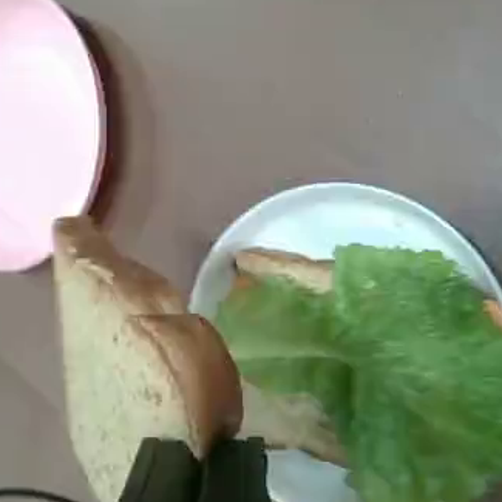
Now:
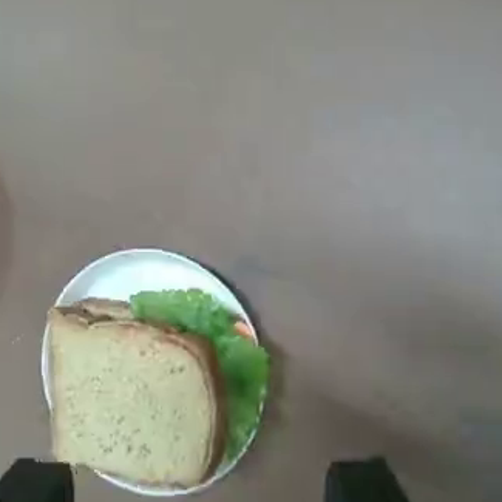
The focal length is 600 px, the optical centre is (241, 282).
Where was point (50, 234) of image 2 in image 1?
[210, 157]
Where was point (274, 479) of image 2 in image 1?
out of view
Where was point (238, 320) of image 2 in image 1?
[490, 301]
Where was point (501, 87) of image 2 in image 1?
out of view
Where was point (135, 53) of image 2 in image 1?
out of view
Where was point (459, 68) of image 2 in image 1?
out of view
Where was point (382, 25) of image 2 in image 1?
out of view
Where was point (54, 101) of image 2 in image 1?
out of view
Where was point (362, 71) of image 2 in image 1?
out of view
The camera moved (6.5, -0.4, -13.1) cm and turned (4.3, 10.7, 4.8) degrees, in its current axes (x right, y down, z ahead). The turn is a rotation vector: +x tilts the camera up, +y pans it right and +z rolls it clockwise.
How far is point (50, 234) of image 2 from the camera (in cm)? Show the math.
Same point in image 1: (210, 157)
Lens distortion: small
With the camera's turn undone = (210, 157) rotated by (-4.3, -10.7, -4.8) degrees = (88, 208)
Parallax in x = 88 - 50 = 38 px
Pixels from centre = 88 - 241 = -153 px
Depth = (focal length · move right - pixels from centre · move ahead) / parallax = (600 · 6.5 - (-153) · (-13.1)) / 38 = (3900 - 2004.3) / 38 = 1895.7 / 38 = 49.9 cm
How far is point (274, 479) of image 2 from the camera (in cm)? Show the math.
Same point in image 1: out of view, so can't triangulate
Depth ≈ 43.4 cm
